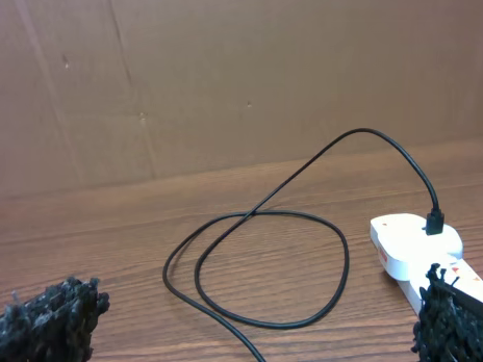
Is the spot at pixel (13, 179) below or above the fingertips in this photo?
above
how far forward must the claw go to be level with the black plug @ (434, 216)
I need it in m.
0.184 m
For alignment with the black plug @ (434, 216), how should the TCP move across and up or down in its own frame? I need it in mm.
right by 152 mm, then down by 88 mm
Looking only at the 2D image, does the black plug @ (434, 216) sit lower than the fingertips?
no
